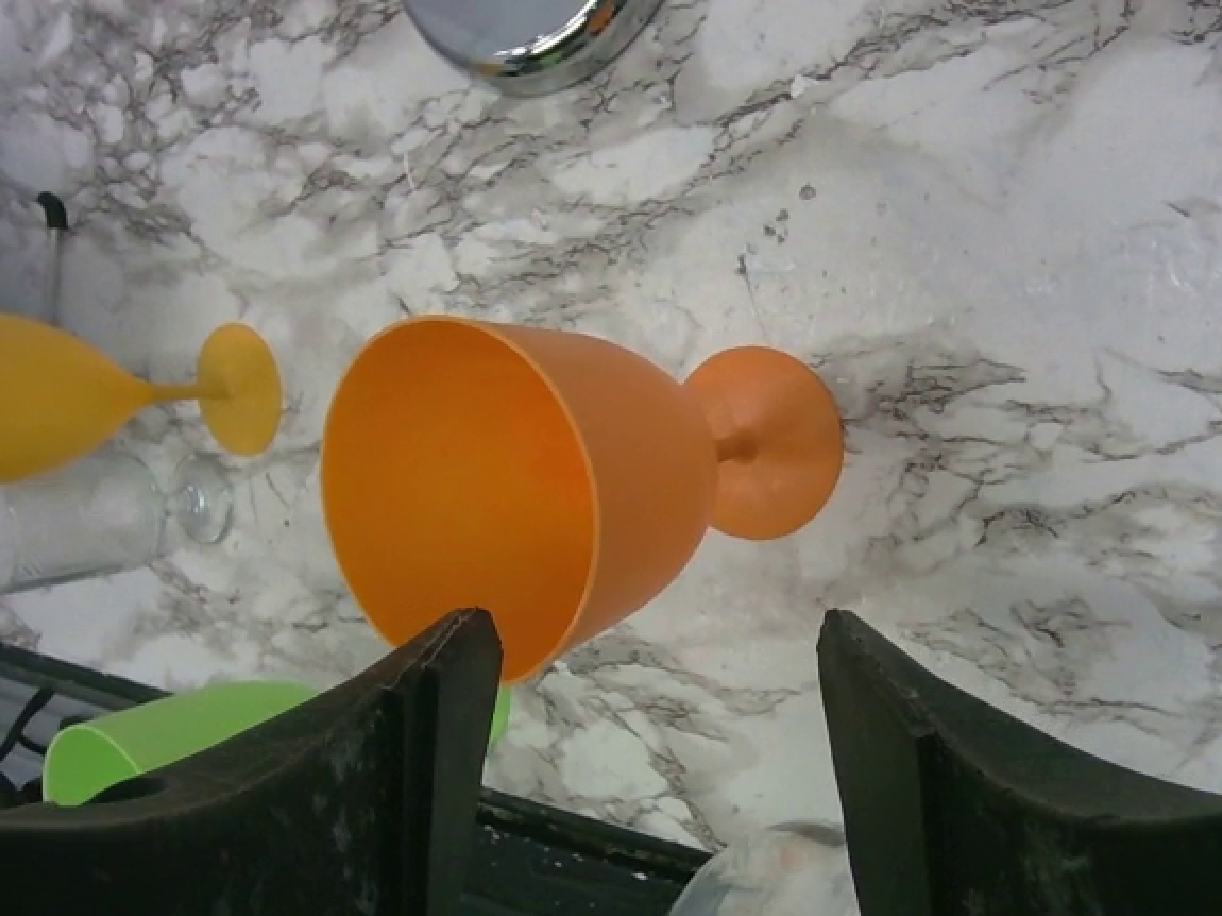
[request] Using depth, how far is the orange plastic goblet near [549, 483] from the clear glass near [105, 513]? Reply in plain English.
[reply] Around 12.8 inches.
